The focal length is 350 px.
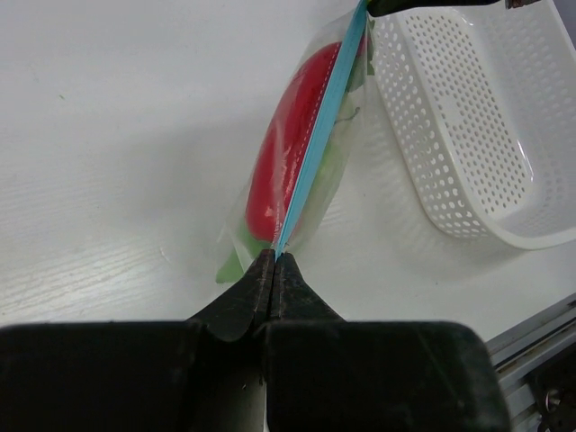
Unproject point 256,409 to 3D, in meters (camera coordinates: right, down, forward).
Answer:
(-0.007, 0.040, 0.074)

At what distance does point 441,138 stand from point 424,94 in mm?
43

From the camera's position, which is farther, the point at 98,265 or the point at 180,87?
the point at 180,87

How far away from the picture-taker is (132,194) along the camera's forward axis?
0.292 metres

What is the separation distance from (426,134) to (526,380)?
0.293 m

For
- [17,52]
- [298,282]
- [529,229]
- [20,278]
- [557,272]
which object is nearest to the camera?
[298,282]

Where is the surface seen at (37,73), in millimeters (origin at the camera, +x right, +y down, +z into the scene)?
(-209, -122, 288)

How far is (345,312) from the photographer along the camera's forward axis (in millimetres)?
330

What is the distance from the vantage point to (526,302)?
0.409 metres

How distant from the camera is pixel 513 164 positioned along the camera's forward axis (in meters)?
0.445

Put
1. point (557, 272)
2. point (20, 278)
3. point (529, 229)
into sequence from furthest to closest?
point (557, 272) → point (529, 229) → point (20, 278)

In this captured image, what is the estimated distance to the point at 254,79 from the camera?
1.161ft

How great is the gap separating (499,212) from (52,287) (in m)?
0.458

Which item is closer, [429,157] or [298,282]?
[298,282]

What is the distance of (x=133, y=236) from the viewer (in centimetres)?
28.5

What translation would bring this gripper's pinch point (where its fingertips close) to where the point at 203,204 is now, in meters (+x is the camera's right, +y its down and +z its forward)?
(-0.070, -0.031, 0.160)

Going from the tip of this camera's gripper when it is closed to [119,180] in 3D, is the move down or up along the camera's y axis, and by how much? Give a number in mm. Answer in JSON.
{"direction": "up", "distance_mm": 50}

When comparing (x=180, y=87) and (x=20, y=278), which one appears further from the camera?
(x=180, y=87)

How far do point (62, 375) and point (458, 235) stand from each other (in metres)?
0.387

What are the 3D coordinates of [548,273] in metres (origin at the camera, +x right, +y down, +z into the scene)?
(0.319, 0.064, 0.431)

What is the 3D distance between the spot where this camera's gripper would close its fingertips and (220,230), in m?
0.169

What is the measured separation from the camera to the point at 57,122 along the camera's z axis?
0.934ft

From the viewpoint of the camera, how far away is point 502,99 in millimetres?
464

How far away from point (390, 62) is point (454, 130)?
0.422 feet

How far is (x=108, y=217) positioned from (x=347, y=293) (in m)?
0.220

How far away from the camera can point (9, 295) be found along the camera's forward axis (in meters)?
0.249

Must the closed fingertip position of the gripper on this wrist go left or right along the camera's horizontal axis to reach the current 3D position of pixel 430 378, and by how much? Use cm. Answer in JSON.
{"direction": "right", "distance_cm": 1.8}
